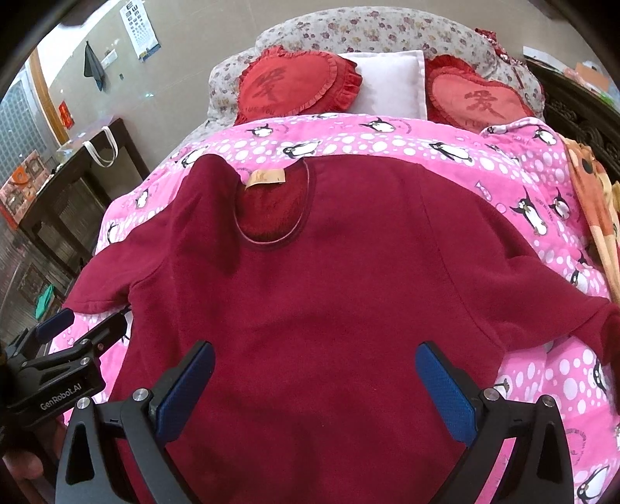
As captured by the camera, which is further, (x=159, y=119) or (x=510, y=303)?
(x=159, y=119)

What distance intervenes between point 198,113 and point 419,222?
4.740 ft

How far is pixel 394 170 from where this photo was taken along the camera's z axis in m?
0.199

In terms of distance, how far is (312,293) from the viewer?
188 mm

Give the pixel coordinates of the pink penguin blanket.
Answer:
(515,182)

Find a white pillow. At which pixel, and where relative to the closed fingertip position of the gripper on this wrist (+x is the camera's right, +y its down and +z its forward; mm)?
(389, 83), offset (216, -571, 353)

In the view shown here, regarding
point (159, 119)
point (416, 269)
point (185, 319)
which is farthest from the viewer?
point (159, 119)

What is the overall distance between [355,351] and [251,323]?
0.090 m

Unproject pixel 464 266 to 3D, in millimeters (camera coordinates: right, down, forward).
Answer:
(116, -6, 155)

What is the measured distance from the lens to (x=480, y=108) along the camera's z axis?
1.424 feet

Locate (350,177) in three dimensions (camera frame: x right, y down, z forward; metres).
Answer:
(0.037, -0.092, 0.211)

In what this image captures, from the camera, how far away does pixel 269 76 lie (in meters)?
0.515

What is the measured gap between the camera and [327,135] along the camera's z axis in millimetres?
295

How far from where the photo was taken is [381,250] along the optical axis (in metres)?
0.182

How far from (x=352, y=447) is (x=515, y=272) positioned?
0.185 m

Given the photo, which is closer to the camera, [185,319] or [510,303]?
[510,303]

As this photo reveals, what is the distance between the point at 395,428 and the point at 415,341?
0.202 ft

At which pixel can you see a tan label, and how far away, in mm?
(266, 178), 238 mm

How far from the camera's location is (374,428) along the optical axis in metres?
0.131

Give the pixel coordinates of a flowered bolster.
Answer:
[387, 28]

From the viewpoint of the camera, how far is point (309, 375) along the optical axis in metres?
0.160
